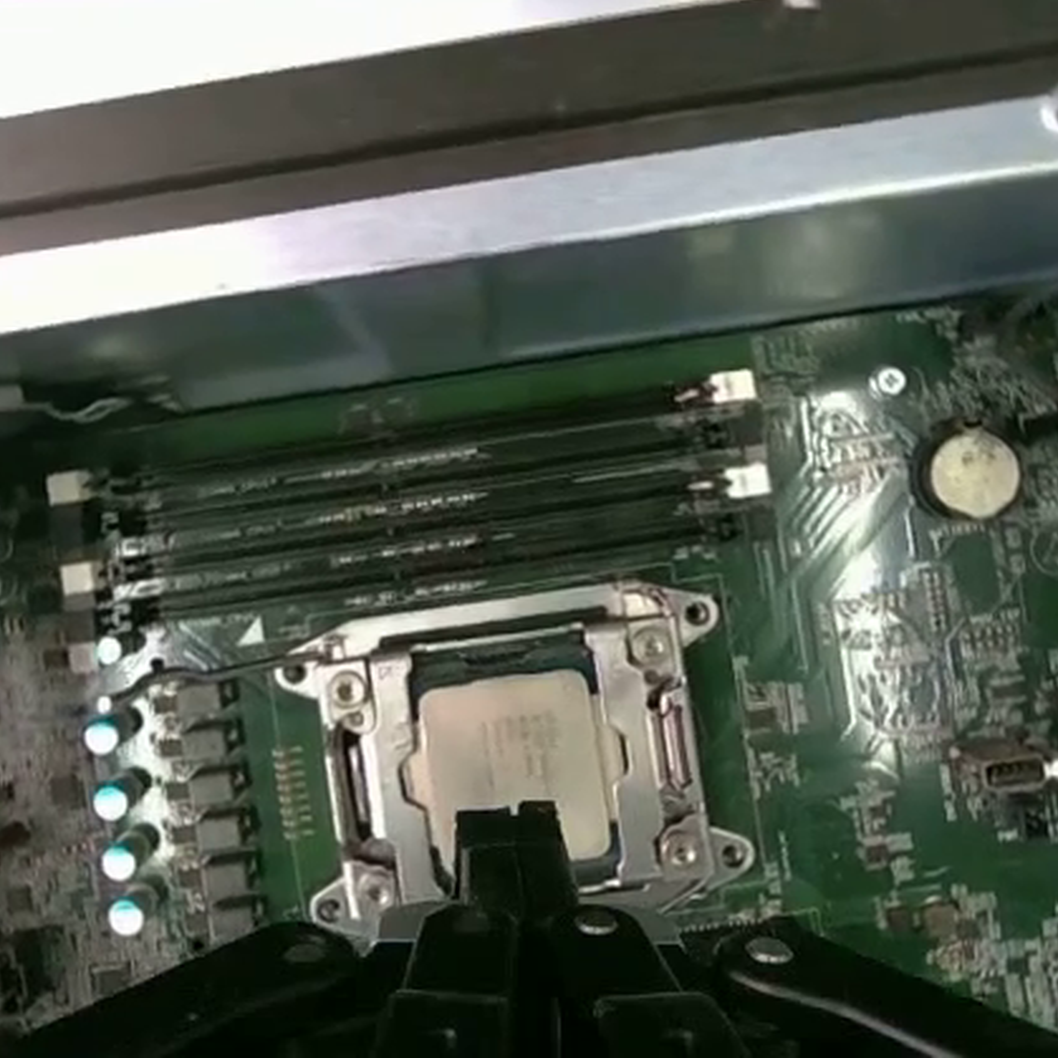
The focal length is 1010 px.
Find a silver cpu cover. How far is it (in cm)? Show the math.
Location: (526, 698)
Opposite edges: (332, 788), (692, 736)
Span in the image = √((692 - 332)² + (788 - 736)²) = 364 px
Physical span ≈ 8.2 cm
Distance from the camera = focal length × physical span / span in the image = 1010 × 8.2 / 364 = 22.8 cm
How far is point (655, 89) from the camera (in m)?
0.084
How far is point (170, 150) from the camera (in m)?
0.086
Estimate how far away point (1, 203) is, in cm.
8.6
